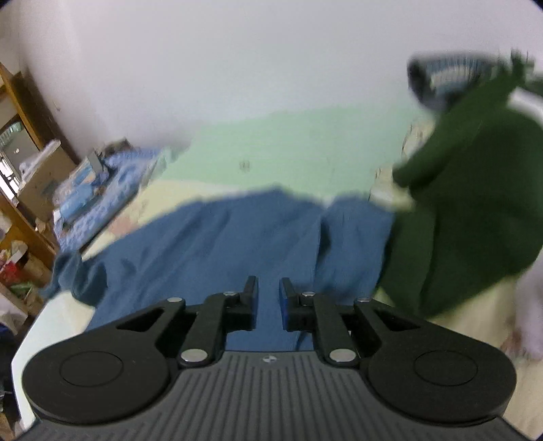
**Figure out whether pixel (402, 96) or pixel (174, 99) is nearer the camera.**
pixel (402, 96)

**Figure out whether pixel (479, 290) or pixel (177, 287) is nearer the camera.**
pixel (479, 290)

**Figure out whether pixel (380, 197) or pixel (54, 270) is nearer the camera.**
pixel (380, 197)

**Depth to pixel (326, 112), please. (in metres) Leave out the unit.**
0.439

